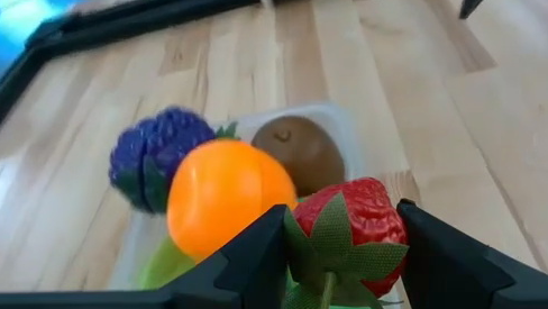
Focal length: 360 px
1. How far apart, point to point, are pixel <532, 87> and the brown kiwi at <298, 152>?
~7.4 in
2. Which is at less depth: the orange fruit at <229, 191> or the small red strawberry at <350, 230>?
the small red strawberry
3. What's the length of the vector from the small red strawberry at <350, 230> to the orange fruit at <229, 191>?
~2.4 in
